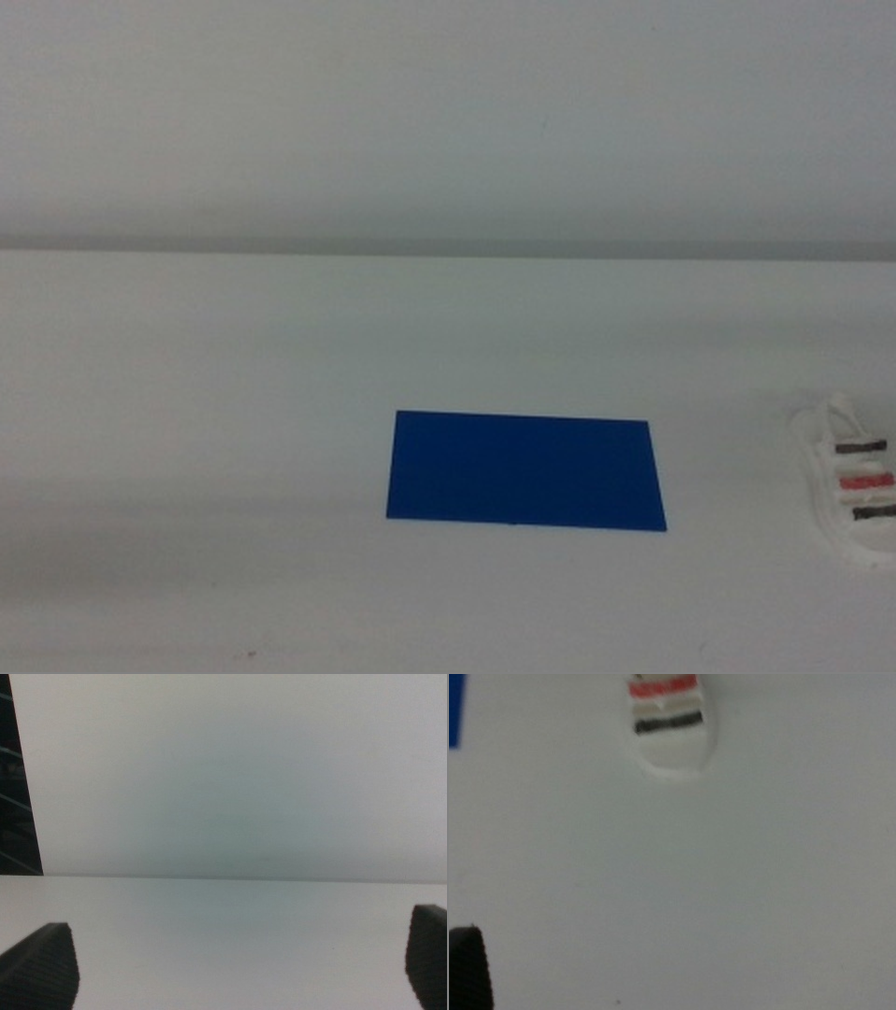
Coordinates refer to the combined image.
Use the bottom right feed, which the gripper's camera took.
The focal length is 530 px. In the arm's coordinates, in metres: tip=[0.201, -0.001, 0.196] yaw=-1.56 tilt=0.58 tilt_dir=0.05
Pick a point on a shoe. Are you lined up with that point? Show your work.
Shoe: pixel (669, 705)
Spot straight below the gripper: (697, 970)
Offset right in the image: about -0.015 m
Offset up in the image: about 0.147 m
Image right, in the arm's axes = (cos(yaw), sin(yaw)) = (cos(-1.56), sin(-1.56)) = (0.011, -1.000)
Image up, in the arm's axes = (-sin(yaw), cos(yaw)) = (1.000, 0.011)
Move = offset right * image right + offset up * image up = -0.015 * (0.011, -1.000) + 0.147 * (1.000, 0.011) = (0.147, 0.017) m
Goal = tip + move = (0.201, -0.001) + (0.147, 0.017) = (0.348, 0.016) m
Length of the move = sqrt(0.147^2 + 0.017^2) = 0.148 m
Lined up (within 0.02 m)? 0.148 >= 0.02, so no
